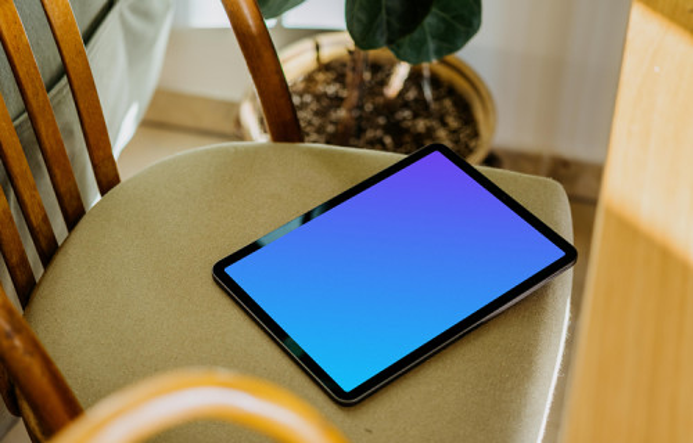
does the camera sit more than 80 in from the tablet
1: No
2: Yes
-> 1
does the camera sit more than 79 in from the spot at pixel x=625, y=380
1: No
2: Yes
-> 1
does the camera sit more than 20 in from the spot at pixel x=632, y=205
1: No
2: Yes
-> 2
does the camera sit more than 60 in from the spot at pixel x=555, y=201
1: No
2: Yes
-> 1
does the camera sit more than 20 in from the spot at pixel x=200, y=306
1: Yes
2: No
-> 1
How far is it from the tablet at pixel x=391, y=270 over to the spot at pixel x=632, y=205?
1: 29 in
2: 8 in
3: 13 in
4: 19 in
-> 2
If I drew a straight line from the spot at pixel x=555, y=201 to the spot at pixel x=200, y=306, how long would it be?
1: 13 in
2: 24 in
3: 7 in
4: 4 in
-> 1
